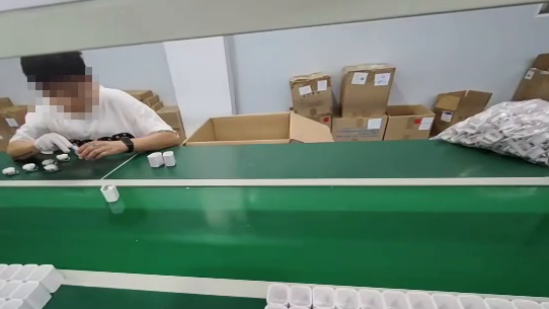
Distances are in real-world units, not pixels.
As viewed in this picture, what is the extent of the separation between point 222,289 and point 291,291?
0.092 m

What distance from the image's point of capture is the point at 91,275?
1.449 ft

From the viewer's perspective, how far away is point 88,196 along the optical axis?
117.8 cm

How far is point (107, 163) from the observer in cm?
117.7

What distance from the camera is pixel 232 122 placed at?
1632mm

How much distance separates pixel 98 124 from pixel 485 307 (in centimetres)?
127.6

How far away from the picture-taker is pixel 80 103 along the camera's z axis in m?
1.066

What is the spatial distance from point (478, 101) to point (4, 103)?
5.155 m

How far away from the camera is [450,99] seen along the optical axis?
3.505m

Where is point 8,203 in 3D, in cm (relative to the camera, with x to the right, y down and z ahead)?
(-99.5, 21.6, 108.4)

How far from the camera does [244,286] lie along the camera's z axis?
382mm

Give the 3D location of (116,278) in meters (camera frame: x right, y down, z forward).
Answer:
(-0.241, 0.240, 0.425)

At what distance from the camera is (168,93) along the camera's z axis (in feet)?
11.890

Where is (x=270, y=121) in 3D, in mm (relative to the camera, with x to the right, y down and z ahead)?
(-27, -187, 1616)

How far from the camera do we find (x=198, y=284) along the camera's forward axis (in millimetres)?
379

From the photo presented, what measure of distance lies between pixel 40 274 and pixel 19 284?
35 millimetres
